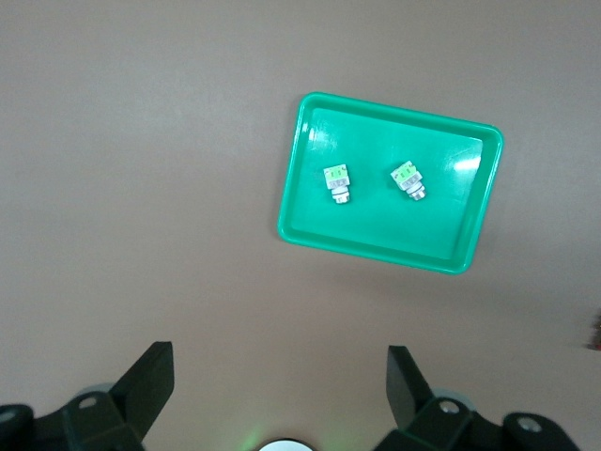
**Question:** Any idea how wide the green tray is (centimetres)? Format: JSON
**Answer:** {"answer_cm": 33.3}

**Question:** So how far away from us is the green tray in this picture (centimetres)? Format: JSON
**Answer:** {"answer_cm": 63.9}

